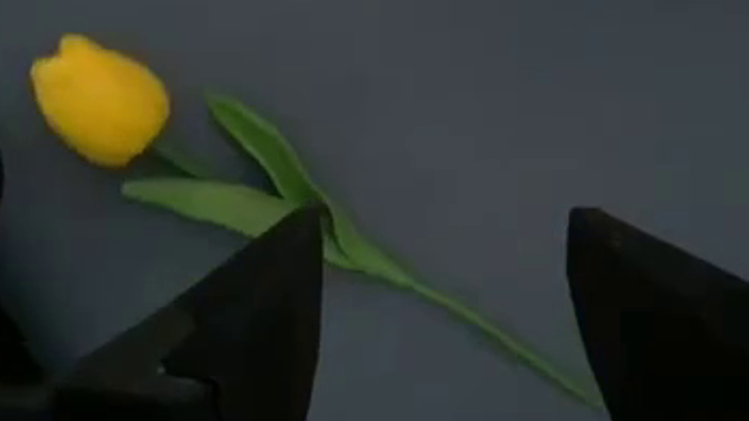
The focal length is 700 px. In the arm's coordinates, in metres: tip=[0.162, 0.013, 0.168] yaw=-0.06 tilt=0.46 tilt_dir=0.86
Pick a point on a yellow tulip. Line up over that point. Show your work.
Yellow tulip: at (101, 95)
Spot straight below the gripper: (285, 171)
Gap right in the image ≈ -0.066 m
Gap up in the image ≈ 0.028 m
Image right, in the arm's axes = (cos(yaw), sin(yaw)) = (cos(-0.06), sin(-0.06)) = (0.998, -0.060)
Image up, in the arm's axes = (-sin(yaw), cos(yaw)) = (0.060, 0.998)
Move = gap right × image right + gap up × image up = -0.066 × (0.998, -0.060) + 0.028 × (0.060, 0.998) = (-0.064, 0.032) m
Target = tip + move = (0.162, 0.013) + (-0.064, 0.032) = (0.098, 0.045) m
Distance to move = √((-0.064)² + 0.032²) = 0.072 m
Lined up already (within 0.02 m)? 0.072 ≥ 0.02, so no
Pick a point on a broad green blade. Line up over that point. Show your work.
Broad green blade: at (243, 123)
Spot straight below the gripper: (285, 171)
Gap right in the image ≈ -0.016 m
Gap up in the image ≈ 0.019 m
Image right, in the arm's axes = (cos(yaw), sin(yaw)) = (cos(-0.06), sin(-0.06)) = (0.998, -0.060)
Image up, in the arm's axes = (-sin(yaw), cos(yaw)) = (0.060, 0.998)
Move = gap right × image right + gap up × image up = -0.016 × (0.998, -0.060) + 0.019 × (0.060, 0.998) = (-0.015, 0.020) m
Target = tip + move = (0.162, 0.013) + (-0.015, 0.020) = (0.147, 0.033) m
Distance to move = √((-0.015)² + 0.020²) = 0.025 m
Lined up already (within 0.02 m)? 0.025 ≥ 0.02, so no
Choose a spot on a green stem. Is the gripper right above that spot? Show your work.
Green stem: at (458, 310)
Spot straight below the gripper: (285, 171)
Gap right in the image ≈ 0.076 m
Gap up in the image ≈ -0.063 m
Image right, in the arm's axes = (cos(yaw), sin(yaw)) = (cos(-0.06), sin(-0.06)) = (0.998, -0.060)
Image up, in the arm's axes = (-sin(yaw), cos(yaw)) = (0.060, 0.998)
Move = gap right × image right + gap up × image up = 0.076 × (0.998, -0.060) + (-0.063) × (0.060, 0.998) = (0.072, -0.067) m
Target = tip + move = (0.162, 0.013) + (0.072, -0.067) = (0.234, -0.054) m
Distance to move = √(0.072² + (-0.067)²) = 0.098 m
Lined up (within 0.02 m)? 0.098 ≥ 0.02, so no
